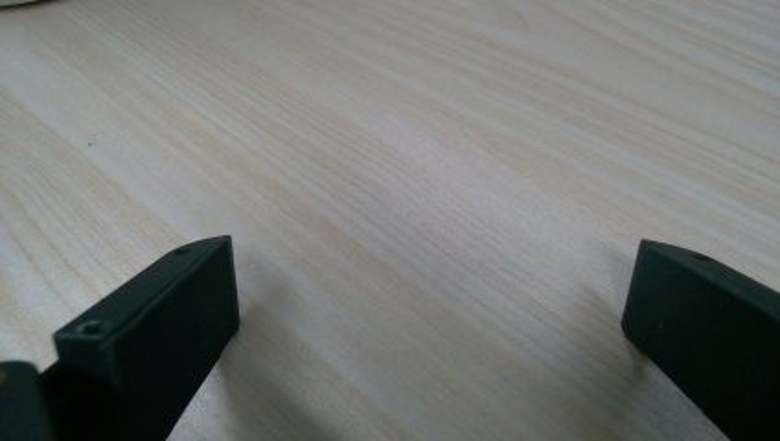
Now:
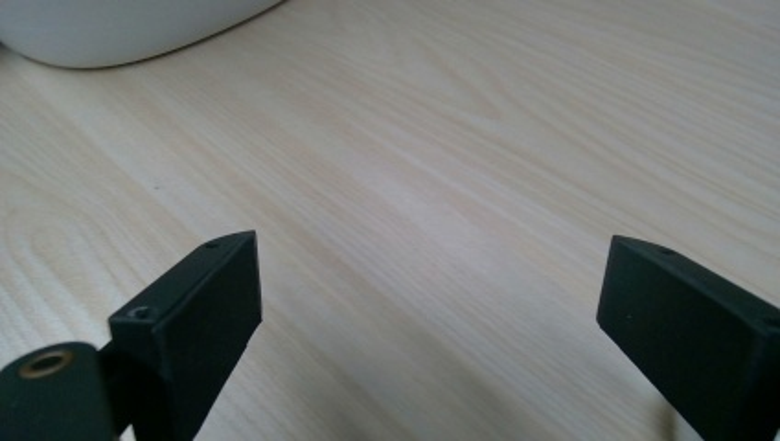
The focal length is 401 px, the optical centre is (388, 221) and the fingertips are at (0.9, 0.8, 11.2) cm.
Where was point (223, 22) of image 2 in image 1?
out of view
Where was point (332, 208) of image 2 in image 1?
[314, 154]
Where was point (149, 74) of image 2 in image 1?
[83, 8]
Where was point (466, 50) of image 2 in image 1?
out of view
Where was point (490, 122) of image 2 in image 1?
[515, 33]
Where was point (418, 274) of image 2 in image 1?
[431, 233]
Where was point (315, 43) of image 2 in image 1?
out of view
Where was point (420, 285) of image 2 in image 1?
[434, 247]
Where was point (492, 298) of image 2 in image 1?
[533, 259]
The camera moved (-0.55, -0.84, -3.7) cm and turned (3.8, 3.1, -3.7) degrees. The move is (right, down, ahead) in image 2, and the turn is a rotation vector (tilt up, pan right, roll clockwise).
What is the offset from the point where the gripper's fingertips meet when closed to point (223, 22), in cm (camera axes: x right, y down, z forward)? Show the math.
Match in image 1: out of view, so can't triangulate
Depth ≈ 19.6 cm
Right of the camera = (x - centre x) × depth / focal length = (223 - 388) × 19.6 / 401 = -8.1 cm
Down from the camera = (y - centre y) × depth / focal length = (22 - 221) × 19.6 / 401 = -9.7 cm
Offset = (right, down, depth) - fingertips = (-8.1, -9.7, 19.6) - (0.9, 0.8, 11.2) = (-9.0, -10.5, 8.4) cm
Between the fingers? no
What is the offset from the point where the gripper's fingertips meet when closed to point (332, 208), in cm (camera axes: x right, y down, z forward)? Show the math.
Match in image 1: (314, 154)
Lens distortion: small
Corrected for the turn = (314, 154) rotated by (-3.8, -3.1, 3.7) degrees = (296, 175)
Shift in x = 296 - 332 = -36 px
Pixels from centre = 296 - 388 = -92 px
Depth = (focal length × move right - pixels from centre × move ahead) / shift = (401 × (-0.55) - (-92) × (-3.7)) / (-36) = (-220.55 - 340.4) / (-36) = -560.95 / (-36) = 15.6 cm
Right of the camera = (x - centre x) × depth / focal length = (332 - 388) × 15.6 / 401 = -2.2 cm
Down from the camera = (y - centre y) × depth / focal length = (208 - 221) × 15.6 / 401 = -0.5 cm
Offset = (right, down, depth) - fingertips = (-2.2, -0.5, 15.6) - (0.9, 0.8, 11.2) = (-3.1, -1.3, 4.4) cm
Between the fingers? no
